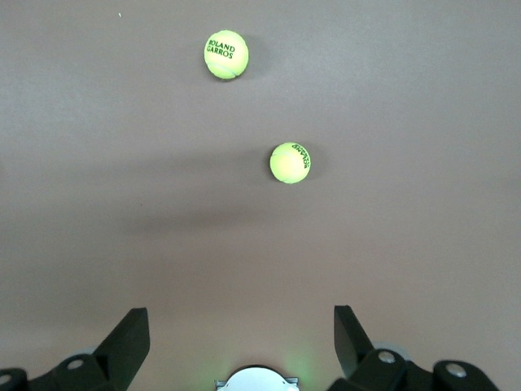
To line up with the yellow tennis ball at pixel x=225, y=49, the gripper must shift left.
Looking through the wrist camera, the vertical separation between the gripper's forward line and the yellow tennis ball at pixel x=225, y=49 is 9.4 inches up.
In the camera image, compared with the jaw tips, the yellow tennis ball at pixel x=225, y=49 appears higher.
